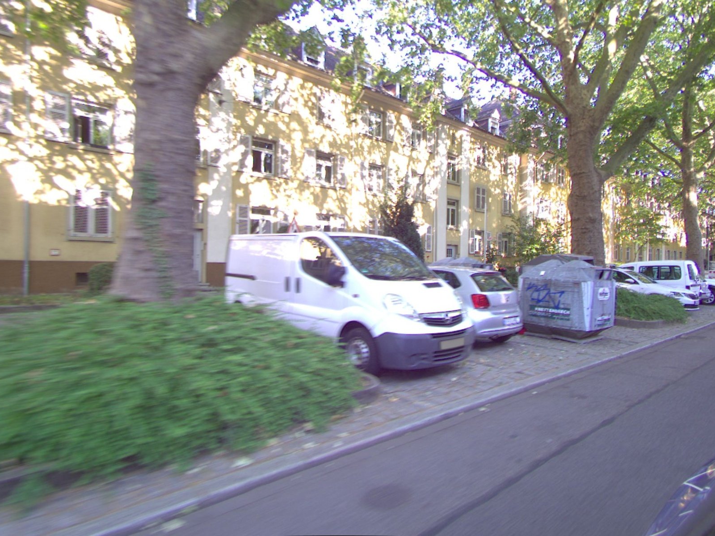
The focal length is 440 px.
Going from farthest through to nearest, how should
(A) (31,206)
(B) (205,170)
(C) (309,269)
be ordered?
(B) (205,170) > (A) (31,206) > (C) (309,269)

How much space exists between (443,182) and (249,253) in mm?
21506

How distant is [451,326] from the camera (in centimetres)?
583

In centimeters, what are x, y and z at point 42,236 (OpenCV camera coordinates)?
(-1009, -98, 1384)

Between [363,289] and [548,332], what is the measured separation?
563cm

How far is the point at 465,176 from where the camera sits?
29033mm

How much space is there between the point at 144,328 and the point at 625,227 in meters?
48.3

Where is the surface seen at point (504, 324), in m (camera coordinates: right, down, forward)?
(2.54, 0.94, 7.82)

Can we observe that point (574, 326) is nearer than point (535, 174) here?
Yes

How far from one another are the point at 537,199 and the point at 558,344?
2867 cm

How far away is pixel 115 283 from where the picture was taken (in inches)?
193

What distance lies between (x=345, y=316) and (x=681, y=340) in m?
8.20

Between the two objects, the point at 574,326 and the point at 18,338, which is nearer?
the point at 18,338

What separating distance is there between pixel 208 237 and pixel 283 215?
149 inches

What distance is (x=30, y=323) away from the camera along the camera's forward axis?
4408 mm

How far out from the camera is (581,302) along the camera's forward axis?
353 inches

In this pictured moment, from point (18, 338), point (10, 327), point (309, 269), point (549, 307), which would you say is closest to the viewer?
point (18, 338)

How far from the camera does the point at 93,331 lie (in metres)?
3.92

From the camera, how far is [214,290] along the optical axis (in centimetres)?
534

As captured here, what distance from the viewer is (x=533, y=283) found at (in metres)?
9.68

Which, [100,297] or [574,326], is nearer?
[100,297]

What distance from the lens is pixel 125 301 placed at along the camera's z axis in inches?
188

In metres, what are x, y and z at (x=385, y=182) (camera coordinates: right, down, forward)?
(1.51, -4.52, 24.30)
